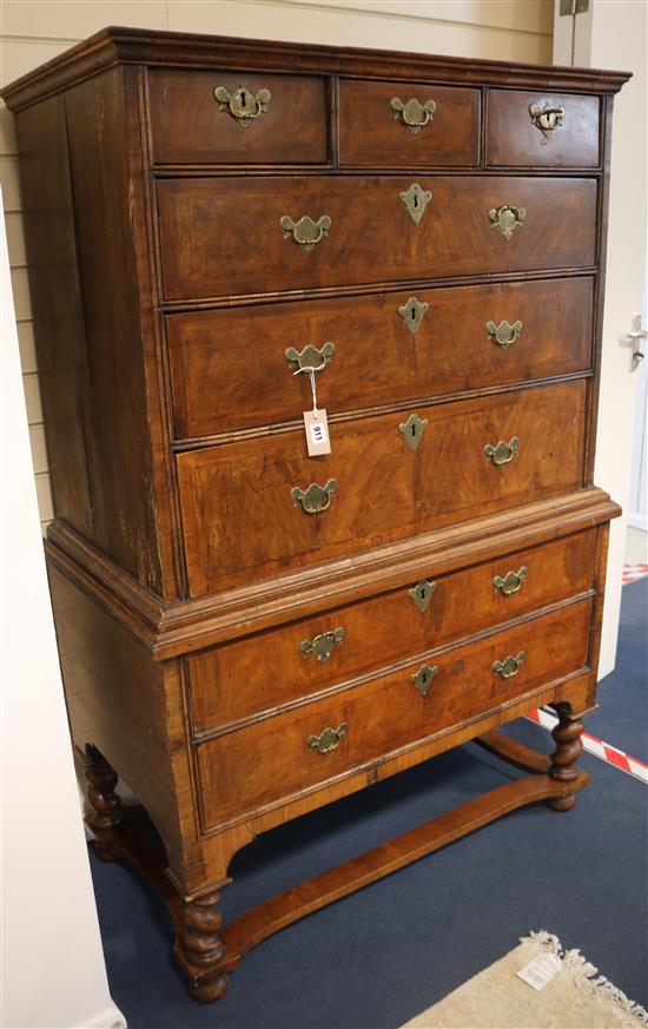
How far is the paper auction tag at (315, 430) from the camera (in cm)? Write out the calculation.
Endpoints: (314, 409), (320, 456)
Real size ~ 9.0 cm
Size in the image = sqrt((320 - 314)**2 + (456 - 409)**2) = 47 px
Focal length ~ 930 px
Depth = focal length * real size / size in the image = 930 * 9.0 / 47 = 178.1 cm
